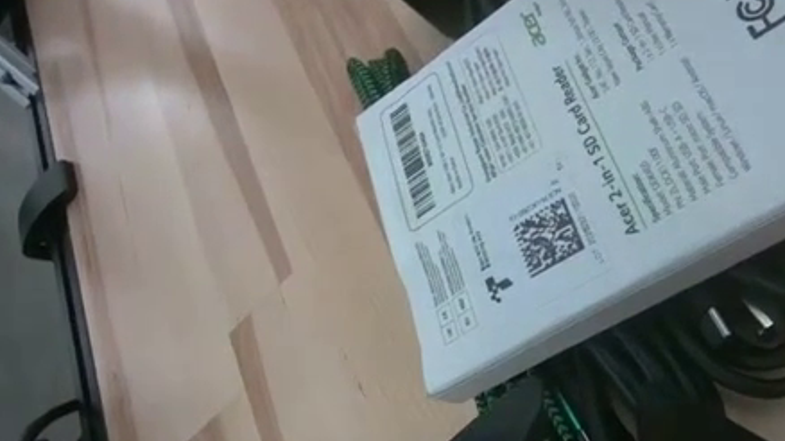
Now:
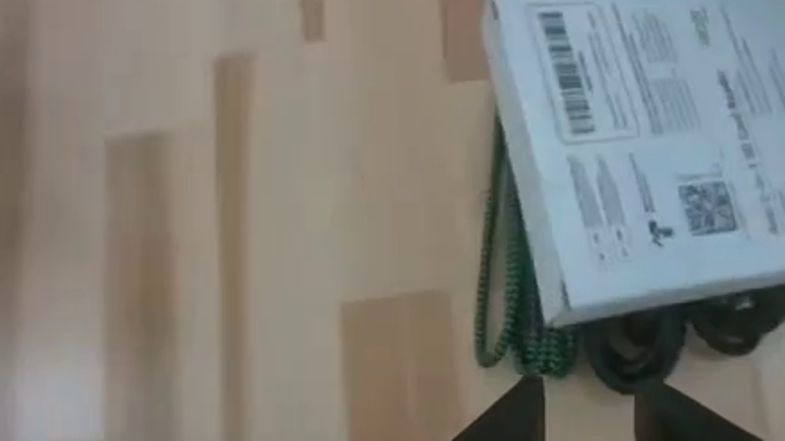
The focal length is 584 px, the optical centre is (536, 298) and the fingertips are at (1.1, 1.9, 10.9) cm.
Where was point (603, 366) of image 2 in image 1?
out of view
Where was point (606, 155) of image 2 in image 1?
[445, 225]
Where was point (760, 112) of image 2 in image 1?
[604, 88]
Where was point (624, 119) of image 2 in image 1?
[459, 179]
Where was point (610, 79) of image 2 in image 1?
[446, 144]
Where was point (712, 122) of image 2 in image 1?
[548, 132]
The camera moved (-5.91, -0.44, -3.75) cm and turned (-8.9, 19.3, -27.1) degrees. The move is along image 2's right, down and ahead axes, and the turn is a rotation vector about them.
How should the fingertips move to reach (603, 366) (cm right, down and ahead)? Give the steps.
In image 1: out of view, so can't triangulate
Depth ≈ 17.0 cm
Right of the camera = (x - centre x) * depth / focal length = (603 - 536) * 17.0 / 584 = 2.0 cm
Down from the camera = (y - centre y) * depth / focal length = (366 - 298) * 17.0 / 584 = 2.0 cm
Offset = (right, down, depth) - fingertips = (2.0, 2.0, 17.0) - (1.1, 1.9, 10.9) = (0.9, 0.1, 6.1) cm
Is that point where the fingertips would close? no
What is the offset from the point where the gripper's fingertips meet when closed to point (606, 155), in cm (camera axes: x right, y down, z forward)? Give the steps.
In image 1: (445, 225)
Lens distortion: small
With the camera's turn undone = (445, 225) rotated by (8.9, -19.3, 27.1) degrees = (299, 30)
Shift in x = 299 - 606 = -307 px
Pixels from centre = 299 - 536 = -237 px
Depth = (focal length * move right - pixels from centre * move ahead) / shift = (584 * (-5.91) - (-237) * (-3.75)) / (-307) = (-3451.44 - 888.75) / (-307) = -4340.19 / (-307) = 14.1 cm
Right of the camera = (x - centre x) * depth / focal length = (606 - 536) * 14.1 / 584 = 1.7 cm
Down from the camera = (y - centre y) * depth / focal length = (155 - 298) * 14.1 / 584 = -3.5 cm
Offset = (right, down, depth) - fingertips = (1.7, -3.5, 14.1) - (1.1, 1.9, 10.9) = (0.6, -5.4, 3.2) cm
Is that point where the fingertips would close? no
